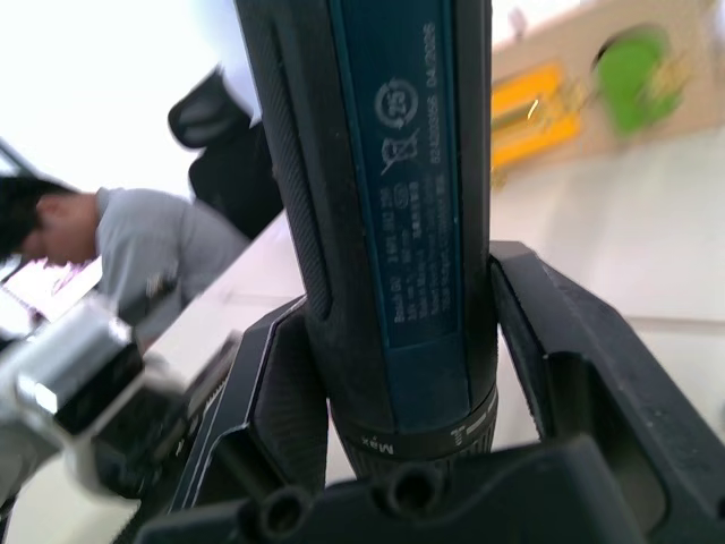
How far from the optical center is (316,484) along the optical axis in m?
0.071

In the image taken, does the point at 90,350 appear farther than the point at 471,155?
Yes

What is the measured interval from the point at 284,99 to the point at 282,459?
0.050 metres

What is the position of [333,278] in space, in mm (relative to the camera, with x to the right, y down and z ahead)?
(-4, 1, 65)

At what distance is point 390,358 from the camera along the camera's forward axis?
7.1 centimetres

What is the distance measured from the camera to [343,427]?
0.086 meters

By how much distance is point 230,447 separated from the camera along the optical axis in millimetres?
60

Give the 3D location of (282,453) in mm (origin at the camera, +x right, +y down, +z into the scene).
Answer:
(-12, 27, 64)

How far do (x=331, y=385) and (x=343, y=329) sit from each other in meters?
0.016

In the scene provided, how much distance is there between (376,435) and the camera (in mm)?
82

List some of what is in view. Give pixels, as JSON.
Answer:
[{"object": "person", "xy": [69, 227]}]

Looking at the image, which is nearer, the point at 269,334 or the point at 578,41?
the point at 269,334

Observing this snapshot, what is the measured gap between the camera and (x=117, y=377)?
0.192m

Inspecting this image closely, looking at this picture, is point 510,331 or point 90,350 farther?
point 90,350

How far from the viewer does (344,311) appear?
67mm

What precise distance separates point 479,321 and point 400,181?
0.029 meters

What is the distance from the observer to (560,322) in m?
0.060

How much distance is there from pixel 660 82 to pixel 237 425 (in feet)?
1.203
